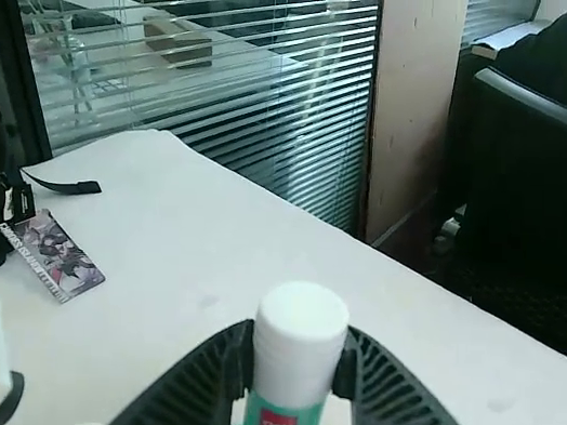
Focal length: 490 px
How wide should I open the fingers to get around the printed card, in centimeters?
4.3
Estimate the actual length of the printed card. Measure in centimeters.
7.7
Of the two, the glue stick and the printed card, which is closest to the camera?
glue stick
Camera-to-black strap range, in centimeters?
53.7
